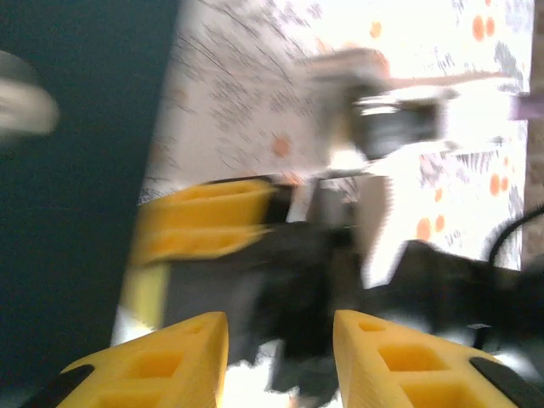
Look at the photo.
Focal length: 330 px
Are the camera and the spot at x=161, y=133 separated by more than 50cm? (yes/no)
No

what is distance between the spot at x=410, y=117 and the spot at x=155, y=327
Measure in cm.
11.3cm

is the spot at x=107, y=149 nearer to camera compared to the spot at x=352, y=270
(yes/no)
No

From the camera, how far is the spot at x=155, y=327, in cm?
12.3cm

closer to camera: the spot at x=410, y=117 or the spot at x=284, y=233?
The spot at x=410, y=117

In three-dimensional space, how far apart are the spot at x=107, y=149 and the spot at x=160, y=208, in cm?
7.8cm

Determine whether the spot at x=160, y=208 is positioned at a distance of less than 20cm from the camera. (yes/no)
Yes

